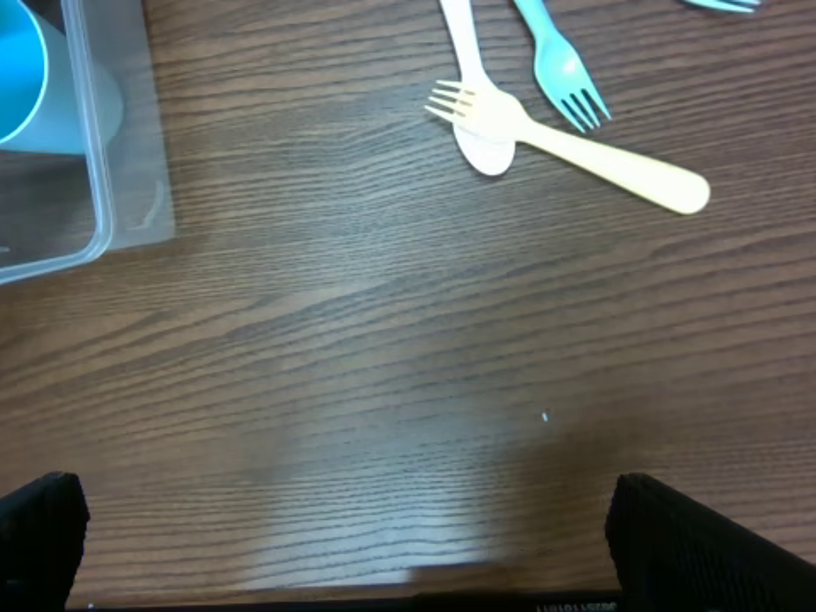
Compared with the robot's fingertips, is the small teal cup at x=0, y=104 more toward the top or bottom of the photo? top
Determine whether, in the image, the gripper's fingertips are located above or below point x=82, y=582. above
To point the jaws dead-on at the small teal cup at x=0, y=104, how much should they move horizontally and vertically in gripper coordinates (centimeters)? 17 cm to the left; 5 cm up
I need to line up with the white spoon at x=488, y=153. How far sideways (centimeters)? 8 cm to the right
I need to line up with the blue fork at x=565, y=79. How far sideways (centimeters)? 12 cm to the right
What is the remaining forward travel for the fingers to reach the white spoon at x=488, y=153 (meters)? 0.24 m
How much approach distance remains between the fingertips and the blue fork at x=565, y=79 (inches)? 10 in
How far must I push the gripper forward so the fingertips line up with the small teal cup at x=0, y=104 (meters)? 0.22 m
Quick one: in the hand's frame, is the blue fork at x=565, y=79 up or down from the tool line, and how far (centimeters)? 6 cm up
